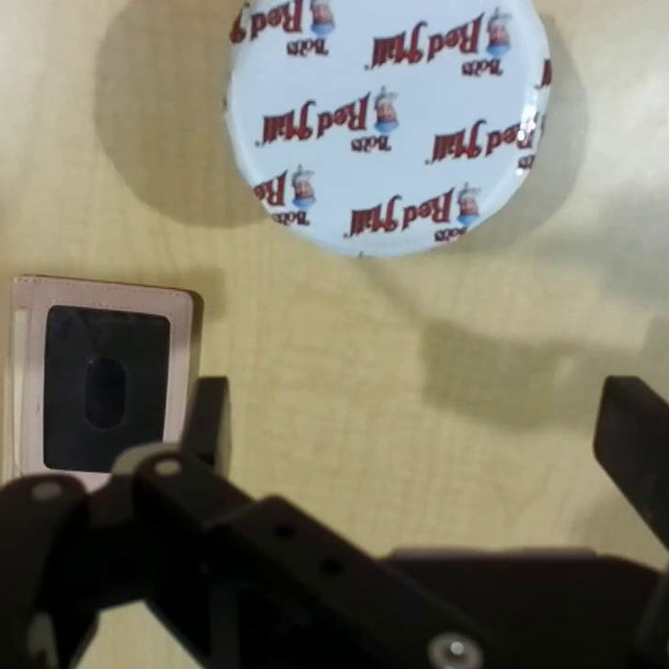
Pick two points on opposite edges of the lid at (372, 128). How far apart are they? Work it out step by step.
Real size ≈ 9.1 cm
Endpoints: (229, 128), (540, 128)
Size in pixels = 540 − 229 = 311 px
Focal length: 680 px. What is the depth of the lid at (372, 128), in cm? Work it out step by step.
Depth = focal length × real size ÷ size in pixels = 680 × 9.1 ÷ 311 = 19.9 cm
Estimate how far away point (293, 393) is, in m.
0.310
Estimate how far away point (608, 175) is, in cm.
28.9
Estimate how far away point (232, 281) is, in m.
0.296
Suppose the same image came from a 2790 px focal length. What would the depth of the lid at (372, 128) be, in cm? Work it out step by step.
Depth = focal length × real size ÷ size in pixels = 2790 × 9.1 ÷ 311 = 81.6 cm
